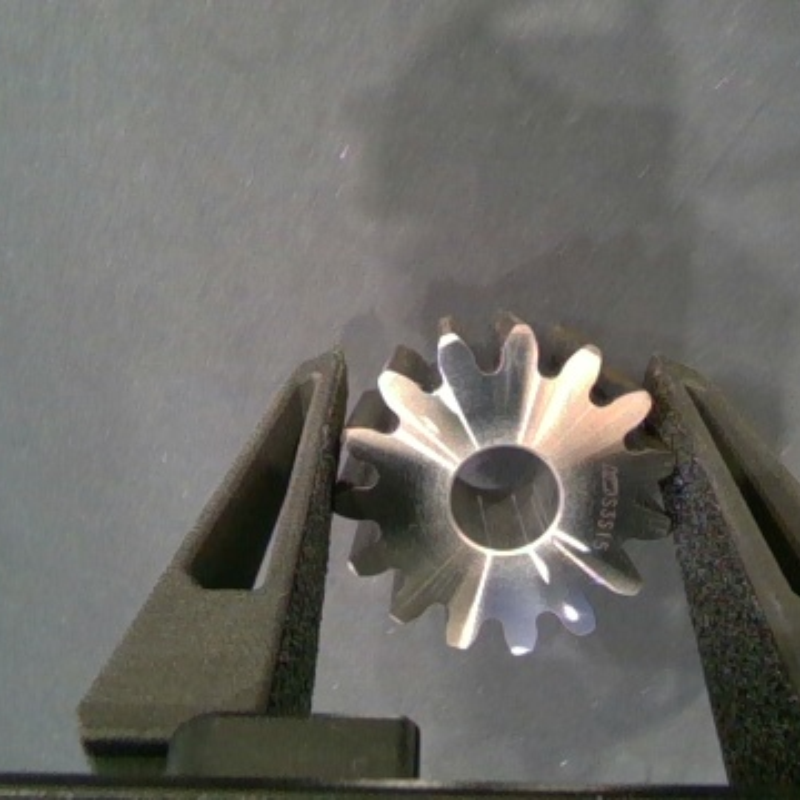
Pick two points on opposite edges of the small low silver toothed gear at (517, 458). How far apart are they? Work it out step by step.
Real size ≈ 4.0 cm
Edges: (447, 606), (562, 365)
Apparent size = √((562 − 447)² + (606 − 365)²) = 267 px
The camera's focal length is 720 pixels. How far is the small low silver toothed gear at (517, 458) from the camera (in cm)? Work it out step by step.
Depth = focal length × real size ÷ apparent size = 720 × 4.0 ÷ 267 = 10.8 cm
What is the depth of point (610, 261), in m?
0.147
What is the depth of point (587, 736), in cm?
19.2
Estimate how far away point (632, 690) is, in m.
0.185
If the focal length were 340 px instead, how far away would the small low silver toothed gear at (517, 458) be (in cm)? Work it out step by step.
Depth = focal length × real size ÷ apparent size = 340 × 4.0 ÷ 267 = 5.1 cm
